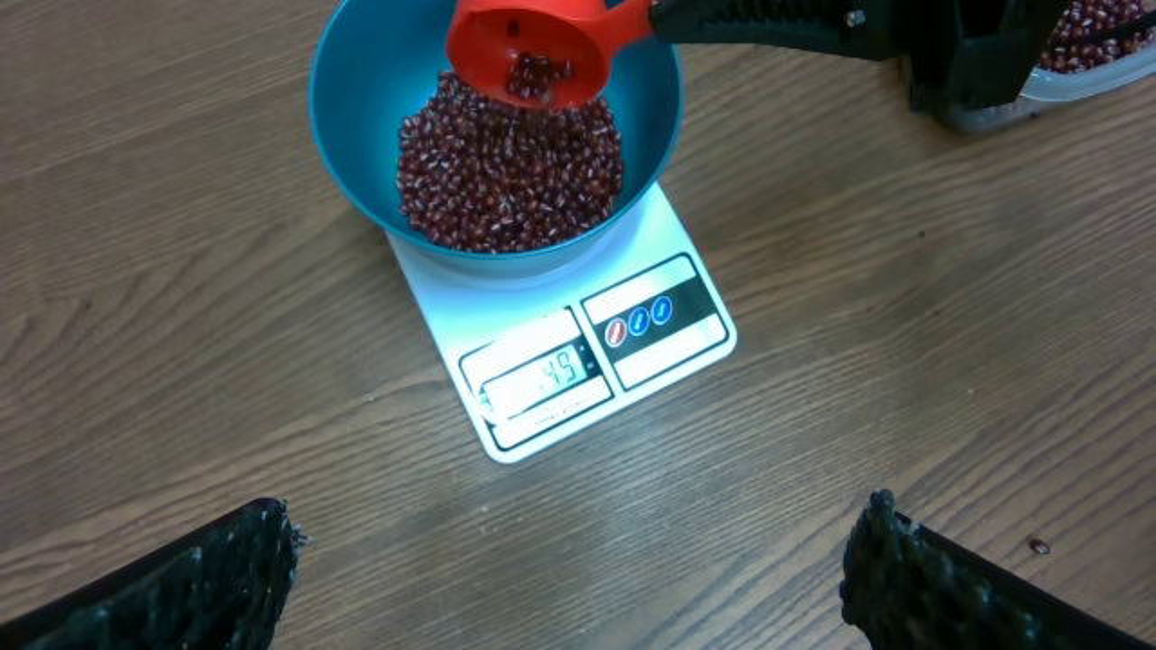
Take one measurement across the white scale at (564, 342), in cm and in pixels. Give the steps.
Actual span ≈ 15.1 cm
Edges: (443, 355), (691, 242)
Apparent span = √((691 − 443)² + (355 − 242)²) = 273 px
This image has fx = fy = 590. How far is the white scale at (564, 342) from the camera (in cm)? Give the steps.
Depth = focal length × actual span / apparent span = 590 × 15.1 / 273 = 32.6 cm
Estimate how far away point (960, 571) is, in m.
0.072
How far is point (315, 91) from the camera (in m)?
0.256
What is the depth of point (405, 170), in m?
0.310
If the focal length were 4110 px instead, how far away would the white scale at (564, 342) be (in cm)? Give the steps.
Depth = focal length × actual span / apparent span = 4110 × 15.1 / 273 = 227.3 cm
